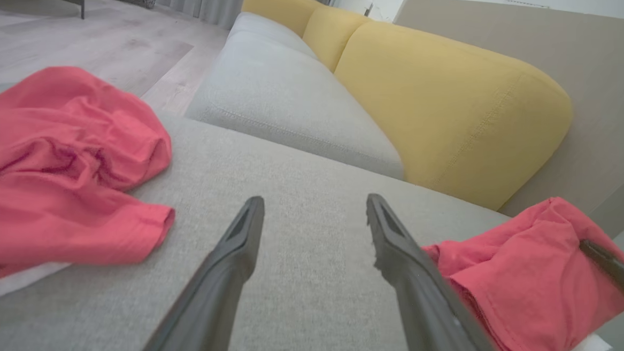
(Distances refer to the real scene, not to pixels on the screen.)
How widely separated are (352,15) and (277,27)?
739 mm

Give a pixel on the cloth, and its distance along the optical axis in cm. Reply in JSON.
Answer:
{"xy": [62, 169], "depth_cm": 17.1}

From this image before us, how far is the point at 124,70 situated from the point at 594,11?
1970 millimetres

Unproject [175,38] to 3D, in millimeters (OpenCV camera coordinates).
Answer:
(-1065, -1076, 2033)

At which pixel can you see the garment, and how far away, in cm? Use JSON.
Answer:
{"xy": [516, 275], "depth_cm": 22.7}

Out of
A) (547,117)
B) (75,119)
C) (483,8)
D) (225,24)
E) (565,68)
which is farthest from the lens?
(225,24)

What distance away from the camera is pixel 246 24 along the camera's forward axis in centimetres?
167.6

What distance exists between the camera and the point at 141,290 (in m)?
0.160

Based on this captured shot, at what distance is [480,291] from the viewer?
21.3 centimetres

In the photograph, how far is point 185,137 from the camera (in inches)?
12.74

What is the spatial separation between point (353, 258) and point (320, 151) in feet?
1.241

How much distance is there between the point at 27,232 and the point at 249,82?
586 millimetres

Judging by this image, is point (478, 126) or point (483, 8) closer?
point (478, 126)

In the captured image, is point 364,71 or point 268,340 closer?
point 268,340

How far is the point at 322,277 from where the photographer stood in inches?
8.64

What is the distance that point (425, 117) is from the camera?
756 millimetres

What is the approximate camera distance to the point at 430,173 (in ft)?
2.312

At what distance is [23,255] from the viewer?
128mm

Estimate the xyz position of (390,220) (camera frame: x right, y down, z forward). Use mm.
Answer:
(27, 16, 89)
